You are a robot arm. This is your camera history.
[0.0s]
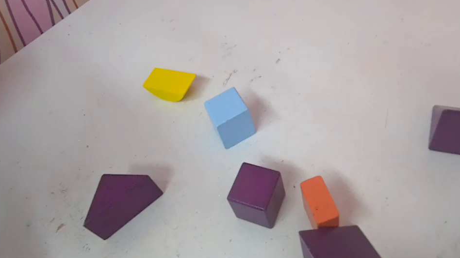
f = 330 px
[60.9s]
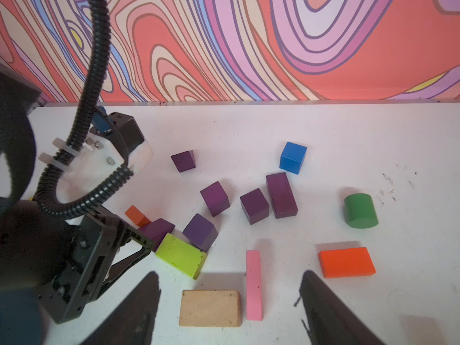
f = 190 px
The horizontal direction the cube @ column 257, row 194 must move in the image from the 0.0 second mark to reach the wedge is left.
